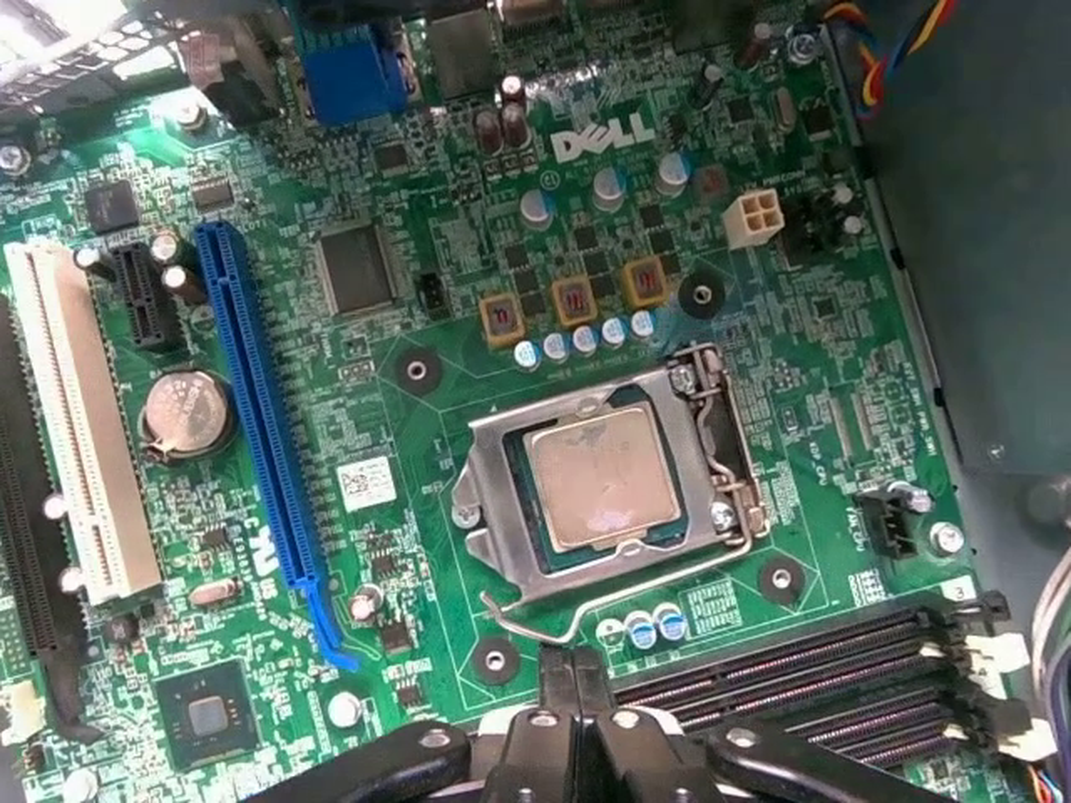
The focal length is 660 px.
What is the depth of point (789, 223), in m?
0.163
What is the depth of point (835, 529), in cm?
16.7
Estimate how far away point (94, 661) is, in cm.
16.1
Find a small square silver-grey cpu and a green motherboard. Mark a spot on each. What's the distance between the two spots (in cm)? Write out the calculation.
Small square silver-grey cpu: pixel (599, 484), depth ~ 15.9 cm
Green motherboard: pixel (419, 552), depth ~ 16.4 cm
Offset across the image ~ 4.8 cm
Depth offset = 16.4 - 15.9 = 0.5 cm
Straight-line distance = sqrt(offset across the image**2 + depth offset**2) = sqrt(4.8**2 + 0.5**2) = 4.8 cm
